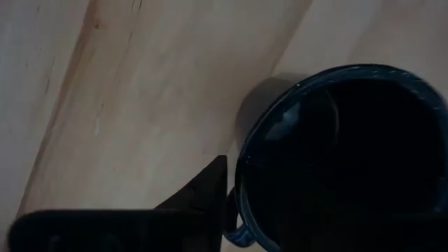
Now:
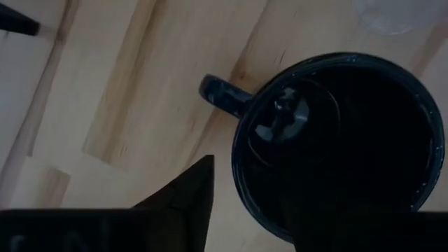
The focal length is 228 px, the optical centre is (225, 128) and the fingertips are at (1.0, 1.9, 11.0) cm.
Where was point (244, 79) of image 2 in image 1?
[100, 28]
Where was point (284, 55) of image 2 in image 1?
[142, 2]
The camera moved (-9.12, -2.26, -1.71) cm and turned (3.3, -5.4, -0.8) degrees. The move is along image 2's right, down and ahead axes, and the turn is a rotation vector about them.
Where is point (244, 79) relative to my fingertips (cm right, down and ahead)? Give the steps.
In image 1: (100, 28)
Lens distortion: small
Without the rotation = (100, 28) rotated by (-3.3, 5.4, 0.8) degrees = (130, 46)
Parallax in x = 130 - 244 = -114 px
Pixels from centre = 130 - 225 = -95 px
Depth = (focal length * move right - pixels from centre * move ahead) / parallax = (228 * (-9.12) - (-95) * (-1.71)) / (-114) = (-2079.36 - 162.45) / (-114) = -2241.81 / (-114) = 19.7 cm
Right of the camera = (x - centre x) * depth / focal length = (244 - 225) * 19.7 / 228 = 1.6 cm
Down from the camera = (y - centre y) * depth / focal length = (79 - 128) * 19.7 / 228 = -4.2 cm
Offset = (right, down, depth) - fingertips = (1.6, -4.2, 19.7) - (1.0, 1.9, 11.0) = (0.6, -6.1, 8.7) cm
Would the fingertips close on that exact spot? no
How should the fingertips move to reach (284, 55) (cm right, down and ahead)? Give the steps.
In image 1: (142, 2)
Lens distortion: small
Without the rotation = (142, 2) rotated by (-3.3, 5.4, 0.8) degrees = (169, 21)
Parallax in x = 169 - 284 = -115 px
Pixels from centre = 169 - 225 = -56 px
Depth = (focal length * move right - pixels from centre * move ahead) / parallax = (228 * (-9.12) - (-56) * (-1.71)) / (-115) = (-2079.36 - 95.76) / (-115) = -2175.12 / (-115) = 18.9 cm
Right of the camera = (x - centre x) * depth / focal length = (284 - 225) * 18.9 / 228 = 4.9 cm
Down from the camera = (y - centre y) * depth / focal length = (55 - 128) * 18.9 / 228 = -6.1 cm
Offset = (right, down, depth) - fingertips = (4.9, -6.1, 18.9) - (1.0, 1.9, 11.0) = (3.9, -8.0, 7.9) cm
Would the fingertips close on that exact spot? no
